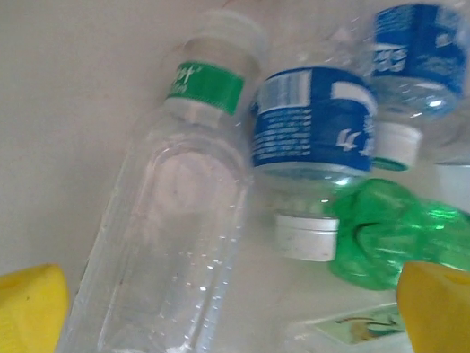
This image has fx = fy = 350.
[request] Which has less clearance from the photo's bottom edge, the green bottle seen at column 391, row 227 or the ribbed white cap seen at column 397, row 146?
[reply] The green bottle
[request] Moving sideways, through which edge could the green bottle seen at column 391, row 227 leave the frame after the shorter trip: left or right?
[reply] Right
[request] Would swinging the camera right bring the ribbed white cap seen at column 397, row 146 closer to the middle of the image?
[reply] Yes
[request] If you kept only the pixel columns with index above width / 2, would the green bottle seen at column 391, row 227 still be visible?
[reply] Yes
